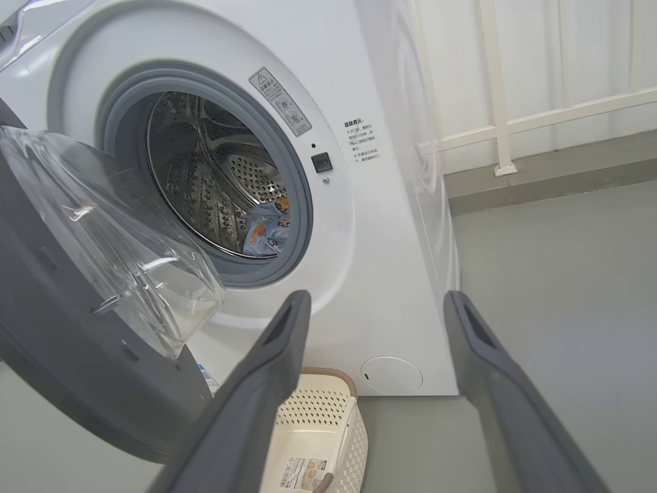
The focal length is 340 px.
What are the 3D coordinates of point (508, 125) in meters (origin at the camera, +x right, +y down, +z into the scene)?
(0.557, -0.376, 0.982)

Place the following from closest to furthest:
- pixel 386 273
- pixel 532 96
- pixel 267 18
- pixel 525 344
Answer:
pixel 267 18, pixel 386 273, pixel 525 344, pixel 532 96

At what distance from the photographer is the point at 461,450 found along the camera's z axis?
0.461 meters

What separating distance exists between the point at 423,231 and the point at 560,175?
843 mm

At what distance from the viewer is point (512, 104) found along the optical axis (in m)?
0.984

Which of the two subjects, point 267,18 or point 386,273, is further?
point 386,273

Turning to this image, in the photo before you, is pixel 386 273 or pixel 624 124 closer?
pixel 386 273

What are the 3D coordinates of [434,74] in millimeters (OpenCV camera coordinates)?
(316, -514, 970)

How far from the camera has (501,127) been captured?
976 millimetres

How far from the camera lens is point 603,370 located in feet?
1.550

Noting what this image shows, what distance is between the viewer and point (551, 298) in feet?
2.112

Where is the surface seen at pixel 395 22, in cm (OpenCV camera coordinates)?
(8.8, -29.5, 42.9)

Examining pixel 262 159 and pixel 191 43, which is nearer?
pixel 191 43

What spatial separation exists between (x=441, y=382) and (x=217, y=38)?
538 millimetres

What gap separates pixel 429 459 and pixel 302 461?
0.210 metres

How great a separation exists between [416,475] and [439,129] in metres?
0.943

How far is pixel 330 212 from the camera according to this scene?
0.426 m

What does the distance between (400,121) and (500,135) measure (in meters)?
0.781

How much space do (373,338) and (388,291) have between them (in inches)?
3.85

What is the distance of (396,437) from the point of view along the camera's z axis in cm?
51.5

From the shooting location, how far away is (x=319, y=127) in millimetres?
370

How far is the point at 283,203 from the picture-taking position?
60.8 cm

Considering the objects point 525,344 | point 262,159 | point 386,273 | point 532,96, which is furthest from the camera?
point 532,96
